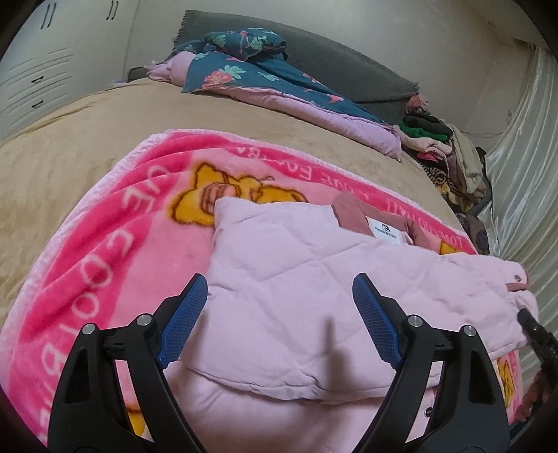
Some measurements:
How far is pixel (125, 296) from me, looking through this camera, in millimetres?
163 millimetres
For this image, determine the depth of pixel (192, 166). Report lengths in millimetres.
340 millimetres
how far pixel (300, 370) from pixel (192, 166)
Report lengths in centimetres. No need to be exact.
34 centimetres
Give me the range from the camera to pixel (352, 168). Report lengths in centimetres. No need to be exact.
66 centimetres
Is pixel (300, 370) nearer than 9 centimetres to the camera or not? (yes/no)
no
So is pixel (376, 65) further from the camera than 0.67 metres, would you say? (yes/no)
yes
